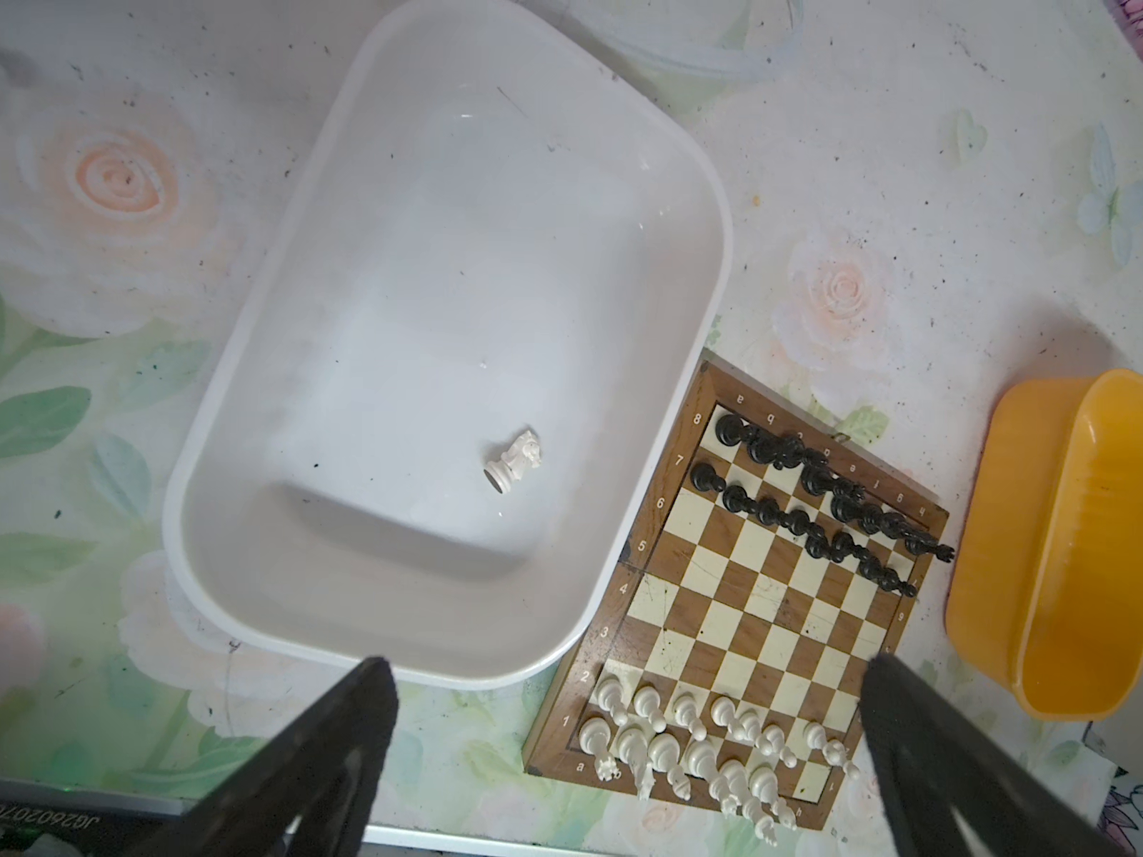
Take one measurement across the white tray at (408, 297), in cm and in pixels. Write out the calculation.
Physical size ≈ 24.7 cm
Opposite edges: (332, 667), (587, 53)
Size in pixels = √((587 − 332)² + (667 − 53)²) = 665 px
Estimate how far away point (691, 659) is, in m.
0.299
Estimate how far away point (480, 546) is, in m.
0.260
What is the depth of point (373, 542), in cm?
24.1
